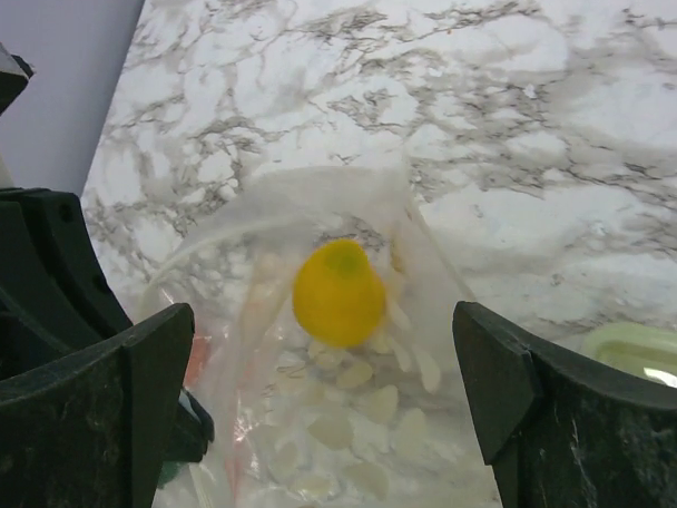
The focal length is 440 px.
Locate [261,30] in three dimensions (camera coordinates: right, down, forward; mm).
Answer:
(-91, -264, 517)

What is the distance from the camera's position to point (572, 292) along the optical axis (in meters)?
0.30

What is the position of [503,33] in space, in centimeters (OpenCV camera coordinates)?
(13.9, -18.4, 36.4)

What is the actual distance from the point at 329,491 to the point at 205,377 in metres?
0.17

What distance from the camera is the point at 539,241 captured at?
0.32 meters

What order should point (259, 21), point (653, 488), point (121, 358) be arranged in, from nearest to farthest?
point (653, 488) → point (121, 358) → point (259, 21)

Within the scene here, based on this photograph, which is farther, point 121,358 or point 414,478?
point 414,478

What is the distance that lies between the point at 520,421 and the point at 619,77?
318 mm

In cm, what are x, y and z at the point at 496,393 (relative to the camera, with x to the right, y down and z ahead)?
(4.0, 3.6, 11.1)

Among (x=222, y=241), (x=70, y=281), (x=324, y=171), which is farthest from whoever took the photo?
(x=222, y=241)

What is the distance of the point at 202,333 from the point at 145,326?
0.37 metres

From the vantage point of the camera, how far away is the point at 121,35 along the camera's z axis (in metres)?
0.68

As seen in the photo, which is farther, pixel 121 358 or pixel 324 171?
pixel 324 171

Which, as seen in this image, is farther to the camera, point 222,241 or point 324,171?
point 222,241

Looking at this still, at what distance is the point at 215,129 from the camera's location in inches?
20.60

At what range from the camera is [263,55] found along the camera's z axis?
506 mm

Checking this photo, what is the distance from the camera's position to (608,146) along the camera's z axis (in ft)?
1.01

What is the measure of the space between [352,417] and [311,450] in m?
0.05

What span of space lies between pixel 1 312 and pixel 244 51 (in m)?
0.45

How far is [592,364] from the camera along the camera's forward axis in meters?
0.09

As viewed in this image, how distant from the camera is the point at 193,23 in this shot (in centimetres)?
58.8

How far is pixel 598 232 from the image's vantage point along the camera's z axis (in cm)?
30.1

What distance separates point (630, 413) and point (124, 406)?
0.10 m
